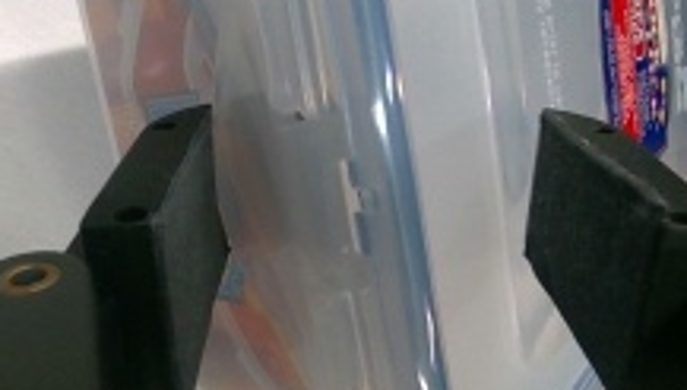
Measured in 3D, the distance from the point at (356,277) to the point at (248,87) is 1.3 in.
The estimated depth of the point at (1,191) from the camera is 5.3 in.
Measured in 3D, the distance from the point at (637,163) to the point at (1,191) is 4.6 in.
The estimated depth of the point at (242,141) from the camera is 4.3 in.
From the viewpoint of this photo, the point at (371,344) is 4.1 in away.
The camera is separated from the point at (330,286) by 4.1 in.
